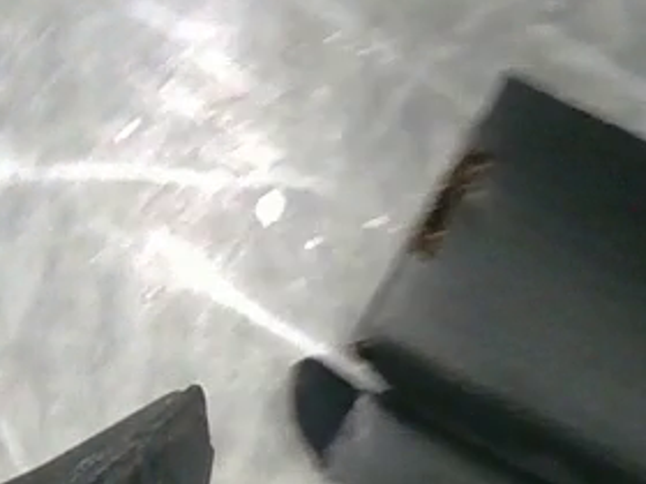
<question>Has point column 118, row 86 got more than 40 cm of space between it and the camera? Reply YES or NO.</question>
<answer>NO</answer>
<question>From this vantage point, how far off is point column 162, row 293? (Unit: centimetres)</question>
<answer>27.4</answer>
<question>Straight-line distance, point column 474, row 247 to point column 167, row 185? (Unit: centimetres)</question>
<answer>9.3</answer>
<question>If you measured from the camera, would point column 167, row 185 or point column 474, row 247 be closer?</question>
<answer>point column 474, row 247</answer>
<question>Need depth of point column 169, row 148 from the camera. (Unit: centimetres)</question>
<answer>28.4</answer>
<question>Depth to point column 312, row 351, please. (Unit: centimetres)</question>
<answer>26.3</answer>
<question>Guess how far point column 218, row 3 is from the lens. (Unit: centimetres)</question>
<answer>29.3</answer>
